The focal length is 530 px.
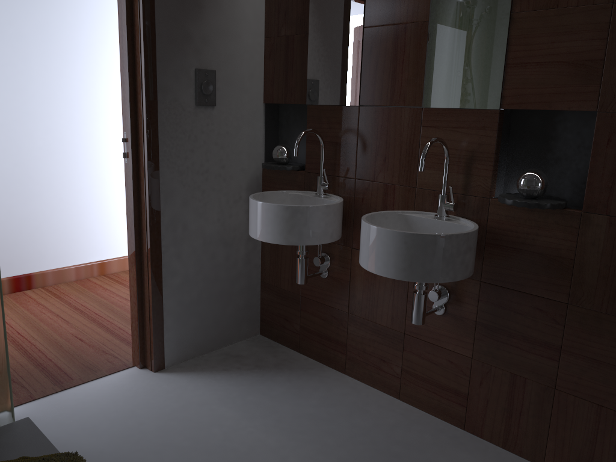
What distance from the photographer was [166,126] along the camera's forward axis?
92.8 inches

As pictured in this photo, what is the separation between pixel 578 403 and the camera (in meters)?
1.83

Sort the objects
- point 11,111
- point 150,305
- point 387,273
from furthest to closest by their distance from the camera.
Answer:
1. point 11,111
2. point 150,305
3. point 387,273

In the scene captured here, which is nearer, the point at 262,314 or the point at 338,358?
the point at 338,358

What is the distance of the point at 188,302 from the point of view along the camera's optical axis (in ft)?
8.58

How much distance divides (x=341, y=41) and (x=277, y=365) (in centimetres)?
156

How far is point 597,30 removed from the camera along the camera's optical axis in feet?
5.37

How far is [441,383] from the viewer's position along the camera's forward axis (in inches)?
86.8

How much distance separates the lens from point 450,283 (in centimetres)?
211

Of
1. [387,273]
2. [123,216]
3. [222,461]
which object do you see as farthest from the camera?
[123,216]

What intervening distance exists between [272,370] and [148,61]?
1523mm

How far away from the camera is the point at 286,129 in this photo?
2.81 m

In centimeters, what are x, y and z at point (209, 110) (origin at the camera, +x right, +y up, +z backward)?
(-46, 56, -251)

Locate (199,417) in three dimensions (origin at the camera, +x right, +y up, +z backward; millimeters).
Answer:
(-445, -766, -2188)

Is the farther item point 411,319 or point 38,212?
point 38,212

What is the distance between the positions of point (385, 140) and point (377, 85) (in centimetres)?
23

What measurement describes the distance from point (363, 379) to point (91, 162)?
8.11ft

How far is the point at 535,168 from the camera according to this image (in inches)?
76.2

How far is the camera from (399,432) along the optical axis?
214 cm

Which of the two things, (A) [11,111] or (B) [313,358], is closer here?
(B) [313,358]

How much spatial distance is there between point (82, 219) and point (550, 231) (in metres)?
3.12

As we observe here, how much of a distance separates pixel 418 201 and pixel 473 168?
0.89 feet

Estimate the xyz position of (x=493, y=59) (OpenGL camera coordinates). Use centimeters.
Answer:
(65, 60, -187)
